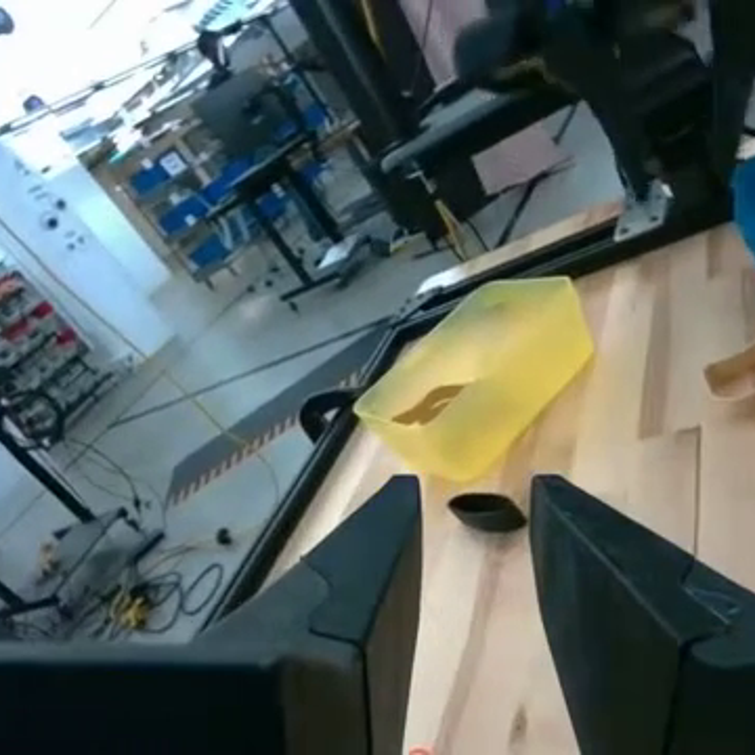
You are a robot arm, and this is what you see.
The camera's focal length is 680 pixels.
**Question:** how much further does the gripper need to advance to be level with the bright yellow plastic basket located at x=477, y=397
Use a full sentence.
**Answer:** The gripper's remaining advance to be level with the bright yellow plastic basket located at x=477, y=397 is 38.2cm.

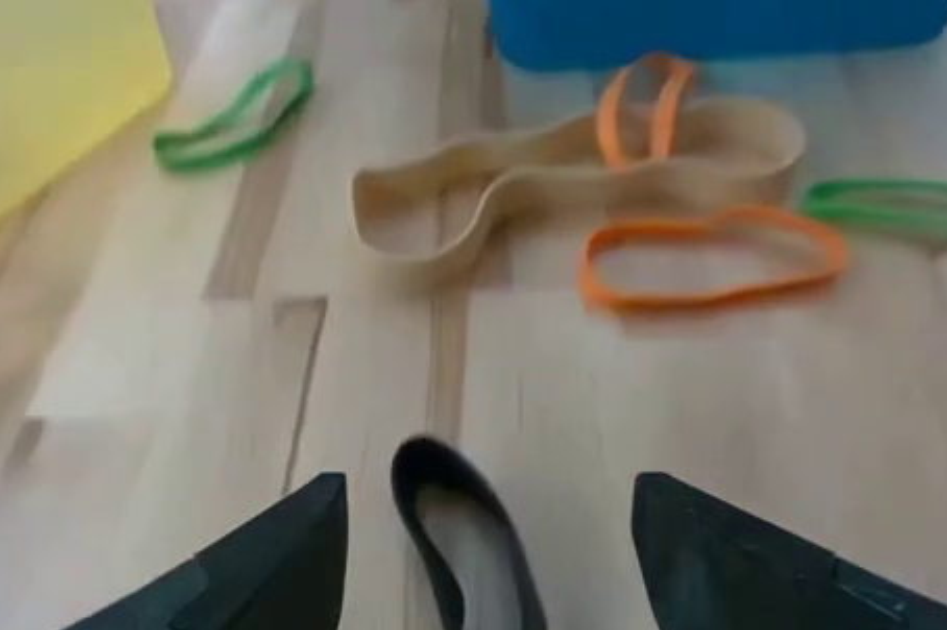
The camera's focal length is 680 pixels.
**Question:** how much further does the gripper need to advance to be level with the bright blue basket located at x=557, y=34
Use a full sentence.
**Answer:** The gripper's remaining advance to be level with the bright blue basket located at x=557, y=34 is 19.2cm.

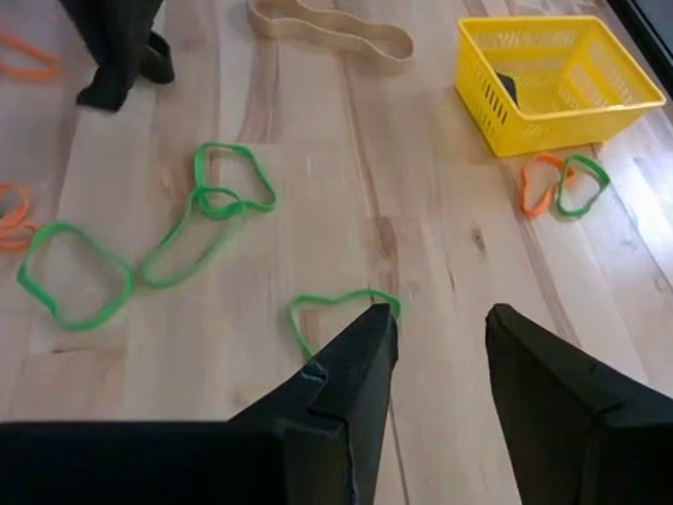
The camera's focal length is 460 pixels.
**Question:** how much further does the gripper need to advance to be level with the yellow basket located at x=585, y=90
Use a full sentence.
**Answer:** The gripper's remaining advance to be level with the yellow basket located at x=585, y=90 is 35.9cm.

